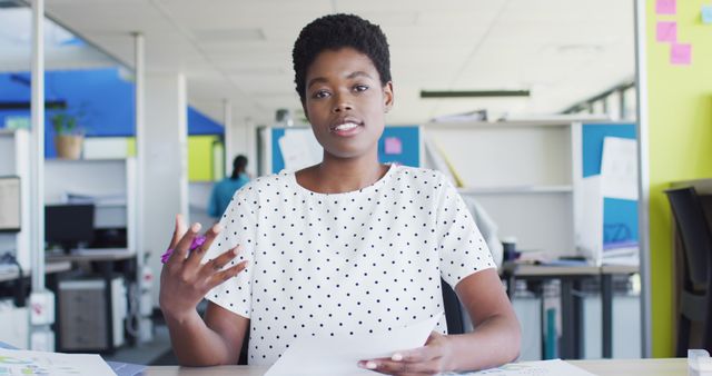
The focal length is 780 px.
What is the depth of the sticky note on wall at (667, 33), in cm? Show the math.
Opposite edges: (666, 21), (666, 42)
Real span: about 8.1 cm
Apparent span = 42 - 21 = 21 px
Distance = focal length * real span / apparent span = 780 * 8.1 / 21 = 300.9 cm
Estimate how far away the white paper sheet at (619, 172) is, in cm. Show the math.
Opposite edges: (619, 137), (619, 198)
Real span: about 34.7 cm
Apparent span = 198 - 137 = 61 px
Distance = focal length * real span / apparent span = 780 * 34.7 / 61 = 443.7 cm
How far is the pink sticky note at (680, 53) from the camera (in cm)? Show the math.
Opposite edges: (680, 42), (680, 65)
Real span: about 8.6 cm
Apparent span = 65 - 42 = 23 px
Distance = focal length * real span / apparent span = 780 * 8.6 / 23 = 291.7 cm
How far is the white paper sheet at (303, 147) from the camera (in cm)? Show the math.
Opposite edges: (280, 149), (322, 149)
Real span: about 25.4 cm
Apparent span = 322 - 280 = 42 px
Distance = focal length * real span / apparent span = 780 * 25.4 / 42 = 471.7 cm
